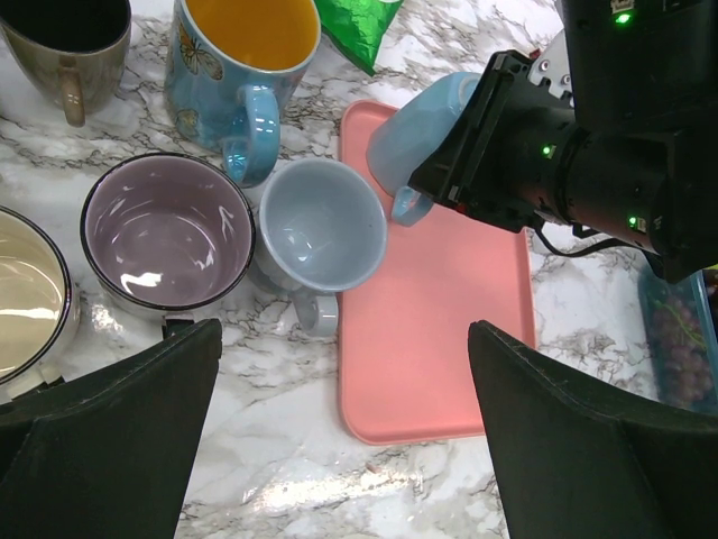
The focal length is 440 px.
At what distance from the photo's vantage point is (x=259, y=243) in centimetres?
26.0

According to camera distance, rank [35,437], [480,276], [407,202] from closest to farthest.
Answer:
[35,437]
[407,202]
[480,276]

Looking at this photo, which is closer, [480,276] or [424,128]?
[424,128]

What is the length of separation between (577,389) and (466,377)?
340 millimetres

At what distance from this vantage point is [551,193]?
0.23 meters

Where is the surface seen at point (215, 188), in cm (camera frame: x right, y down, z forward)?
(-8.9, -5.3, 26.6)

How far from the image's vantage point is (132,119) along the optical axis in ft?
1.05

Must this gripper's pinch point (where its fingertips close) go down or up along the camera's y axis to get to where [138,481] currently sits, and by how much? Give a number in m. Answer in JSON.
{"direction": "down", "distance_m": 0.027}

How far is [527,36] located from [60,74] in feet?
1.80

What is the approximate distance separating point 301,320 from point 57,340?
137mm

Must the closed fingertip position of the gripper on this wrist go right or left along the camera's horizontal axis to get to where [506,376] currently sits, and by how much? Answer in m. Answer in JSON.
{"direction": "right", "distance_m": 0.043}

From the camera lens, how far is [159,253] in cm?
30.9

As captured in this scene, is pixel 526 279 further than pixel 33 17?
Yes

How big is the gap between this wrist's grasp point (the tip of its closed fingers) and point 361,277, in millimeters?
127

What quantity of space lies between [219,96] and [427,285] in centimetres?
24.0

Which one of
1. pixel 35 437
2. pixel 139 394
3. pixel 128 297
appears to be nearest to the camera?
pixel 35 437

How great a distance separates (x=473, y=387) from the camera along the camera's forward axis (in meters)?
0.41

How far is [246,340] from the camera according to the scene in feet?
1.08

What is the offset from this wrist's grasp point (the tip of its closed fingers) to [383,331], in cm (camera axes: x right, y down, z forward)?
(2.5, 3.1, 23.3)

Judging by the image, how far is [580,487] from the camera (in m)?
0.07

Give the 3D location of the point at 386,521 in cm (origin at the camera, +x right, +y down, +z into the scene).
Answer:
(2.0, 19.9, 35.2)

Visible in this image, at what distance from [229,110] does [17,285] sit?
17.2 cm

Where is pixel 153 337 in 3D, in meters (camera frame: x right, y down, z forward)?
(-0.143, 0.043, 0.300)

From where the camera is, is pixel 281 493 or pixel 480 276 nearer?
pixel 281 493

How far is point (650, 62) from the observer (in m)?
0.15

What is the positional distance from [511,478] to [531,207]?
0.21 meters

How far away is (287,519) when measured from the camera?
31.7cm
